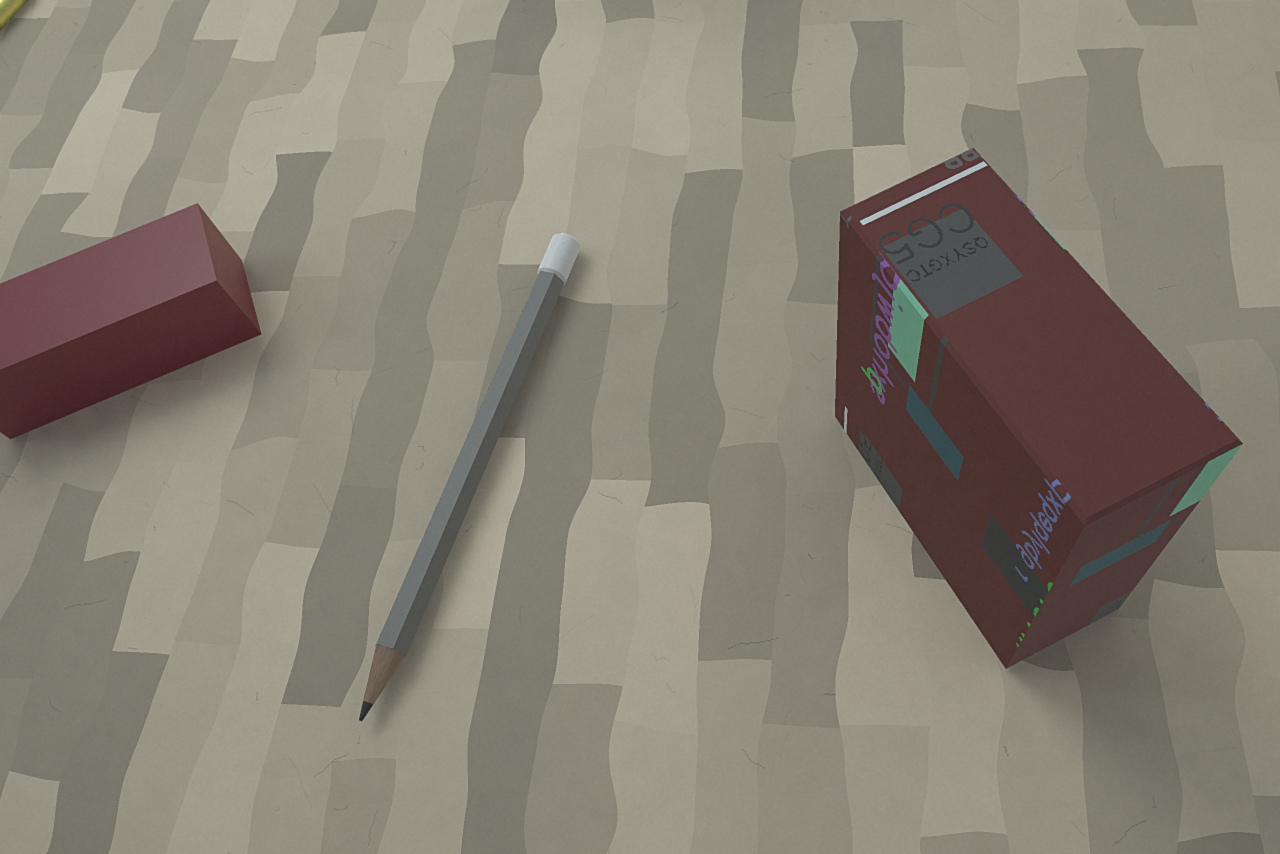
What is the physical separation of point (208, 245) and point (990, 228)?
0.21m

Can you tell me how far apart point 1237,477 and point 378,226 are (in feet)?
0.79

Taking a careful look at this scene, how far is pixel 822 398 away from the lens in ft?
0.88

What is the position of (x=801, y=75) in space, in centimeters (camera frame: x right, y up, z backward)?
(4.9, 10.7, -32.2)

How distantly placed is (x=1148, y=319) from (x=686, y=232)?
0.12m

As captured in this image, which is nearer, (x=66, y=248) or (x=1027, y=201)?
(x=1027, y=201)

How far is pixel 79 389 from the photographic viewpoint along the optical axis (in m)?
0.29

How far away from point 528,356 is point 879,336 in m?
0.11

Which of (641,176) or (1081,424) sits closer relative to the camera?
(1081,424)

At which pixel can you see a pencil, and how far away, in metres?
[468,469], 0.264 metres

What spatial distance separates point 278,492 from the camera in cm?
27.8

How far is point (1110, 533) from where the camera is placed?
0.17 meters

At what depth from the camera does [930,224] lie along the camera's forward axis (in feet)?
0.62

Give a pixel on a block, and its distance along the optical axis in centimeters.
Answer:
[118,317], 28.1 centimeters

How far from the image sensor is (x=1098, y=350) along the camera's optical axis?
0.17 m

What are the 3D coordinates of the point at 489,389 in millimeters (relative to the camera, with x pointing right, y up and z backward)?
(-39, 10, -274)

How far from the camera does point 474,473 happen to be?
0.27 m

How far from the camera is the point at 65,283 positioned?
28.9 cm

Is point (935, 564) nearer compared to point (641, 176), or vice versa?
point (935, 564)
